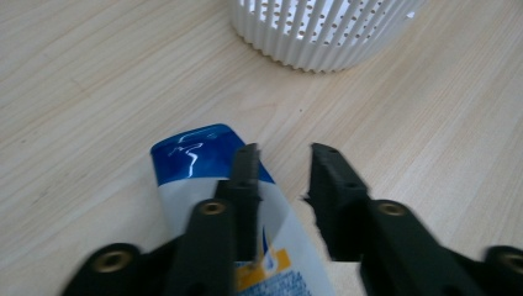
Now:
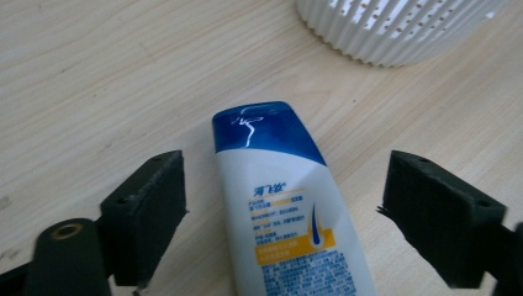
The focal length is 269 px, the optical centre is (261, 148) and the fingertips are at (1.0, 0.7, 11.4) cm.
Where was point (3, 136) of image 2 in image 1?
out of view
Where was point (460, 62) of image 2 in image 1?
[398, 58]
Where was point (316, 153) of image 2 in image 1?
[263, 172]
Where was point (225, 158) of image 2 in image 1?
[167, 191]
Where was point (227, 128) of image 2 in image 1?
[167, 160]
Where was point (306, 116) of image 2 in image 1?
[254, 132]
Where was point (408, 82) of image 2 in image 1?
[352, 84]
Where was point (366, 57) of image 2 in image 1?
[306, 65]
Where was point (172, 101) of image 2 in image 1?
[111, 136]
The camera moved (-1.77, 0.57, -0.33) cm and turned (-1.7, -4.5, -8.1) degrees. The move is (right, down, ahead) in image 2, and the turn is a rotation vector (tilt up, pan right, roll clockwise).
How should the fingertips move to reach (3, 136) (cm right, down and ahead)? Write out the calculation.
In image 1: out of view, so can't triangulate
Estimated depth ≈ 14.9 cm
Right of the camera ≈ -14.5 cm
Down from the camera ≈ -0.7 cm
Offset = (right, down, depth) − fingertips = (-14.5, -0.7, 14.9) − (1.0, 0.7, 11.4) = (-15.5, -1.4, 3.5) cm
If I closed now, would that point be between the fingertips? no
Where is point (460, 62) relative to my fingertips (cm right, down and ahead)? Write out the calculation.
In image 1: (398, 58)
Lens distortion: small, but the shift is too small to rely on once the turn is undone
Estimated depth ≈ 19.1 cm
Right of the camera ≈ 14.3 cm
Down from the camera ≈ -6.2 cm
Offset = (right, down, depth) − fingertips = (14.3, -6.2, 19.1) − (1.0, 0.7, 11.4) = (13.3, -6.9, 7.7) cm
If I closed now, would that point be between the fingertips? no
